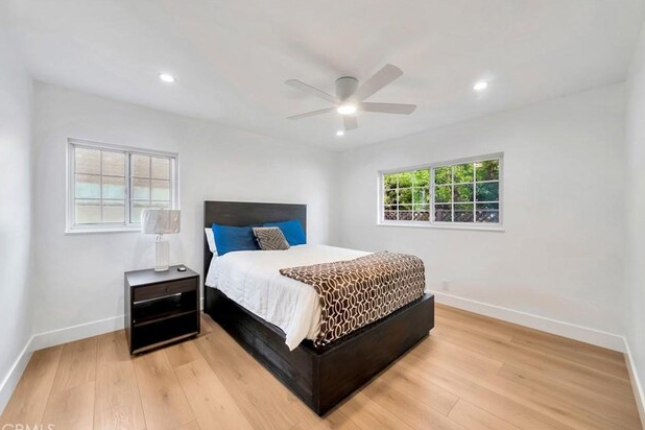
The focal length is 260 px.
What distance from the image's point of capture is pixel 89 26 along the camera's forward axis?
162 cm

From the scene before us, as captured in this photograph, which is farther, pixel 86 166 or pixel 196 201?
pixel 196 201

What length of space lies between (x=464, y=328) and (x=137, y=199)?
3.85m

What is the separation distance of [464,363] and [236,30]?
2.98 m

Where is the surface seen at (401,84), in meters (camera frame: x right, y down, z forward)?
(0.70, -1.17, 2.32)

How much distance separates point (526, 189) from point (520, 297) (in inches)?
46.6

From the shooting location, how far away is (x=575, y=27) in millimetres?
1632

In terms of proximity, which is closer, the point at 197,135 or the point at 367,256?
the point at 367,256

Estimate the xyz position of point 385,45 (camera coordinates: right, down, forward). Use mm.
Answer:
(430, -1154, 1774)

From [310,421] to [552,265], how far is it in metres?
2.76

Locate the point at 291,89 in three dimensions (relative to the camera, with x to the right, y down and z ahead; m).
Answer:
(-0.29, -1.16, 2.41)

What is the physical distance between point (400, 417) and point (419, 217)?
9.15 ft

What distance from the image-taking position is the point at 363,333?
187cm

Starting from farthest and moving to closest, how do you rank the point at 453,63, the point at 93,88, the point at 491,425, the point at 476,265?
the point at 476,265 > the point at 93,88 > the point at 453,63 > the point at 491,425

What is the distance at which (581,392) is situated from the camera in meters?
1.78

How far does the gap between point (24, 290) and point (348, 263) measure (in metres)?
2.62

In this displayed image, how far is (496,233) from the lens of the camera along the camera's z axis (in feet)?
9.94

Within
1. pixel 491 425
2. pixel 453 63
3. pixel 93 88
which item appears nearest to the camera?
pixel 491 425

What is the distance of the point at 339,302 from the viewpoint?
1.77 meters

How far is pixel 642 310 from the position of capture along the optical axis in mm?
1667

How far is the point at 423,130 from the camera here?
3664 mm

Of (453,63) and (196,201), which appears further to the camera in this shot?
(196,201)

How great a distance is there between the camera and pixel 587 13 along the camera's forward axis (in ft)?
4.98
